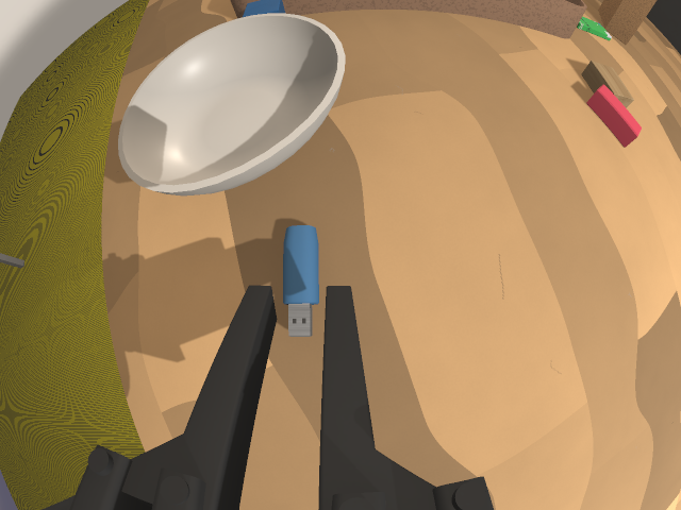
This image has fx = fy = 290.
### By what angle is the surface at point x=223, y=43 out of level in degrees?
65°

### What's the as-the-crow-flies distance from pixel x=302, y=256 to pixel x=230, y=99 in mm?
104 mm

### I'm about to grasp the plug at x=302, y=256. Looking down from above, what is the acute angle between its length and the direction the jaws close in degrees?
89°

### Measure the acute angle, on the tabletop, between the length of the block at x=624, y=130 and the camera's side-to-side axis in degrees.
53°

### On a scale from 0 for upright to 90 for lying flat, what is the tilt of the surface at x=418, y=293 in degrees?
90°

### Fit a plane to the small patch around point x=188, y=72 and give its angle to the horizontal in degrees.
57°

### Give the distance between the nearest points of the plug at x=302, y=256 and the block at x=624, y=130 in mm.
200 mm

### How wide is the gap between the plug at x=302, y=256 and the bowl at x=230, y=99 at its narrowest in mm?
22 mm

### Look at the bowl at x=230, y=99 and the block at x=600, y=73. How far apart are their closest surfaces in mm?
186 mm

